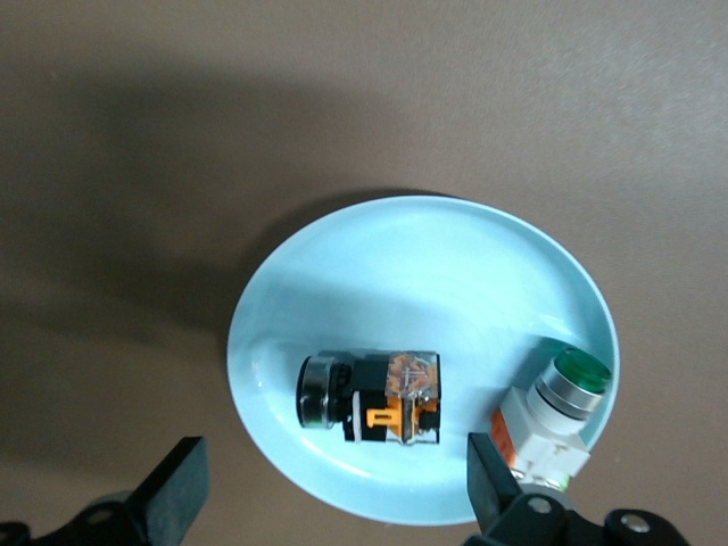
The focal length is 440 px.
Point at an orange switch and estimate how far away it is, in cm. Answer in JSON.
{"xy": [372, 396], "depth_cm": 19.7}
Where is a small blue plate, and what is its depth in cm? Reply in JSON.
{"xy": [421, 263], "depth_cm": 20.5}
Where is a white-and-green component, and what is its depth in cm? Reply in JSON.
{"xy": [556, 408], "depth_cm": 19.8}
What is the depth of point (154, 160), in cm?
20.1
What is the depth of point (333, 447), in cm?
25.0
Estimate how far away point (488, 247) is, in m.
0.198
